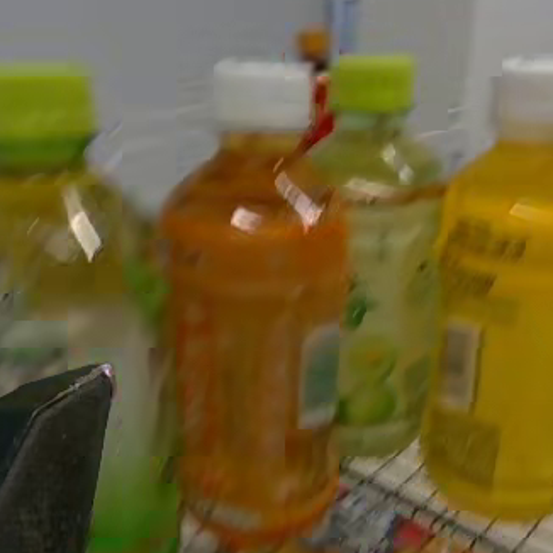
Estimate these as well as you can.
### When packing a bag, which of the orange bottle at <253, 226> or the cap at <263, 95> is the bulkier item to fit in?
the orange bottle

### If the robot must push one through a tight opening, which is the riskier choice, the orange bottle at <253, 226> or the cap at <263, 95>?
the orange bottle

